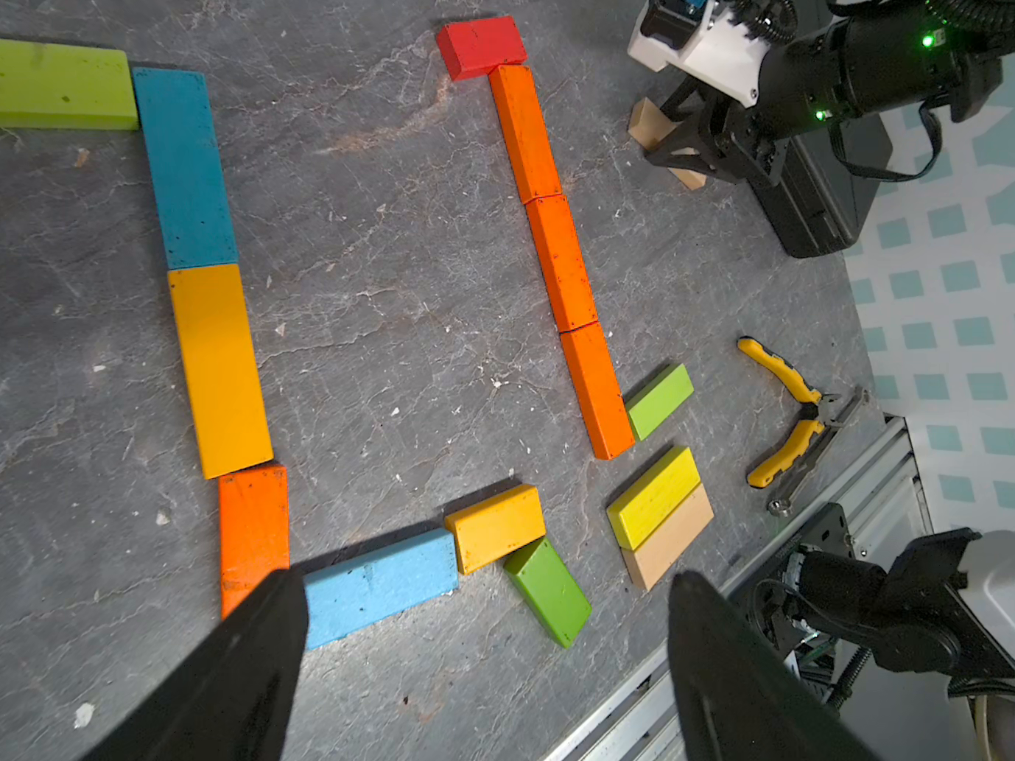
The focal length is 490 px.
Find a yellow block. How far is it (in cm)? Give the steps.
Pixel: (209, 300)
Edge pixels: (202, 268), (239, 470)
Apparent size = sqrt((239 - 202)**2 + (470 - 268)**2) = 205 px
Actual size ~ 8.9 cm
Depth = focal length * actual size / apparent size = 490 * 8.9 / 205 = 21.3 cm
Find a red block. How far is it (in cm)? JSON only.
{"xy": [479, 46], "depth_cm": 33.3}
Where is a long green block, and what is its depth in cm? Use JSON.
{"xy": [666, 393], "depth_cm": 38.7}
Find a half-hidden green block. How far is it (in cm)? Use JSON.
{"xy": [18, 82], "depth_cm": 20.3}
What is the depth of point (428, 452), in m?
0.290
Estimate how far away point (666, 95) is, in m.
0.456
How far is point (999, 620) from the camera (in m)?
0.313
